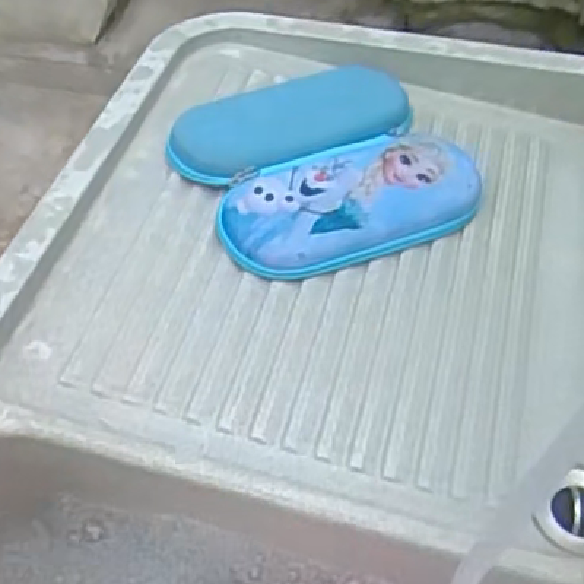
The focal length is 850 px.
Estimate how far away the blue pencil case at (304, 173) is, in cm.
71.8
